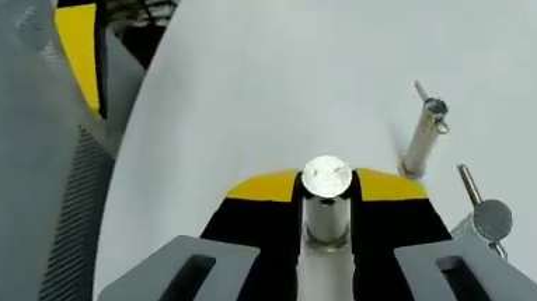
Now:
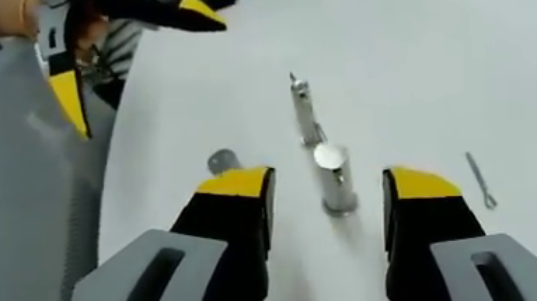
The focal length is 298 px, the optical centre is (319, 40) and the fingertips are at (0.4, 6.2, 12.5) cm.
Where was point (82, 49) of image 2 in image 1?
out of view
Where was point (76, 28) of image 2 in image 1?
out of view
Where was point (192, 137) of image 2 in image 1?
[230, 119]
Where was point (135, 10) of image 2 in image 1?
out of view
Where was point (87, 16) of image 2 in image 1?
out of view
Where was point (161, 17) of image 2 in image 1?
out of view
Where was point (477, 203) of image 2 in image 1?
out of view
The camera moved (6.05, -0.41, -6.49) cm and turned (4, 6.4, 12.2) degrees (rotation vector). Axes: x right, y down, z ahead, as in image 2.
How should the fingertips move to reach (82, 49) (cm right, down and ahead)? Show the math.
In image 1: out of view, so can't triangulate
Depth ≈ 22.1 cm
Right of the camera ≈ -23.0 cm
Down from the camera ≈ 0.9 cm
From the fingertips = (right, down, depth) - fingertips = (-23.0, 0.9, 22.1) - (0.4, 6.2, 12.5) = (-23.4, -5.3, 9.6) cm
Is that point where the fingertips would close? no
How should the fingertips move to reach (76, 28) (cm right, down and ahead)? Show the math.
In image 1: out of view, so can't triangulate
Depth ≈ 21.0 cm
Right of the camera ≈ -22.8 cm
Down from the camera ≈ -1.1 cm
From the fingertips = (right, down, depth) - fingertips = (-22.8, -1.1, 21.0) - (0.4, 6.2, 12.5) = (-23.2, -7.3, 8.5) cm
Is that point where the fingertips would close? no
